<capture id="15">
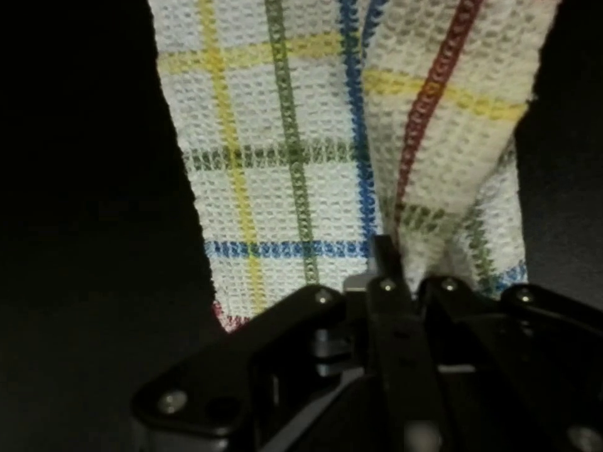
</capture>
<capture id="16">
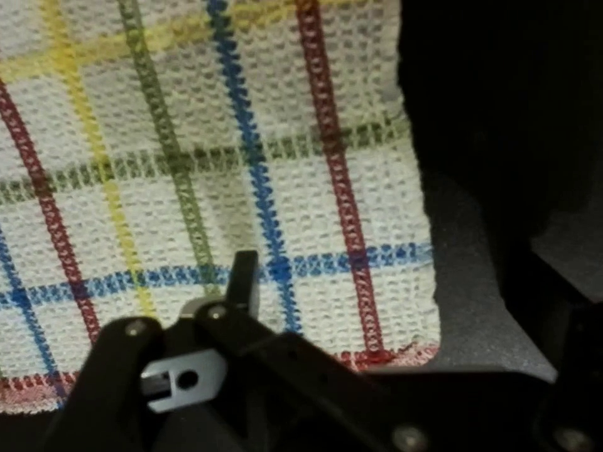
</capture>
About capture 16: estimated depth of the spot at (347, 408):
77 mm
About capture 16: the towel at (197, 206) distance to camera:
179 mm
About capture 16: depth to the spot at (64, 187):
186 mm
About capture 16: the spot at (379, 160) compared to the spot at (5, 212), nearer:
the spot at (379, 160)
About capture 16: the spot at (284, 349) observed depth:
95 mm
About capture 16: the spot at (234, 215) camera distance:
178 mm
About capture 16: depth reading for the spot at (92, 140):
177 mm
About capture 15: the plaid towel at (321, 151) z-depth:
193 mm
